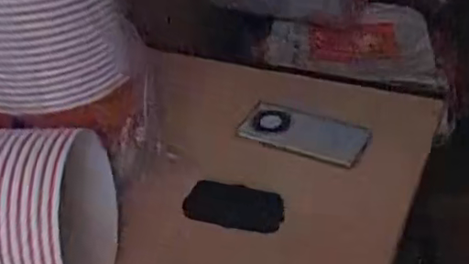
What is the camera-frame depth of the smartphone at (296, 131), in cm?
76.1
